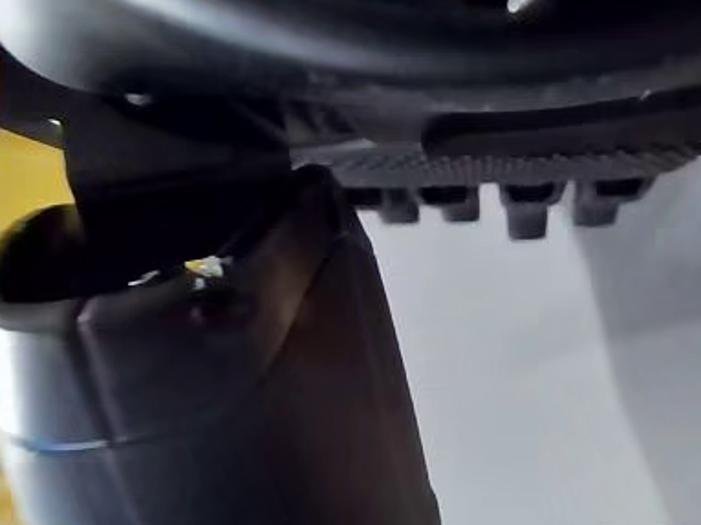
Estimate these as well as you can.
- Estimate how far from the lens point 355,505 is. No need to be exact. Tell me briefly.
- The camera is 0.07 m from point 355,505.
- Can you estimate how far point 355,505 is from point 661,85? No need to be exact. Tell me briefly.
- About 0.06 m, straight-line.
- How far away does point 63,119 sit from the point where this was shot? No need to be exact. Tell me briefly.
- Around 0.07 m.
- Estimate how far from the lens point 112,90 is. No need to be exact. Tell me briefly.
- Point 112,90 sits about 0.07 m away.
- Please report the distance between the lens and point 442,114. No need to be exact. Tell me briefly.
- 0.07 m.
